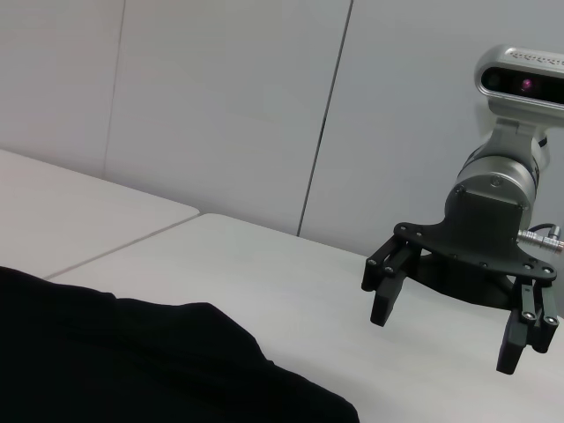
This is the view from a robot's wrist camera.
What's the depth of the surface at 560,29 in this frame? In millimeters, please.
It's 778 millimeters away.
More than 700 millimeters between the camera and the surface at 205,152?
yes
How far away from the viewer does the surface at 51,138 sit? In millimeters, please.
Roughly 1001 millimeters from the viewpoint.
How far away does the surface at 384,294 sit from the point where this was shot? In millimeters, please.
Estimated at 360 millimeters.
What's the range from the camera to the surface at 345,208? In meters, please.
It's roughly 0.904 meters from the lens.
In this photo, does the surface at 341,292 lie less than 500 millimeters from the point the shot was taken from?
no
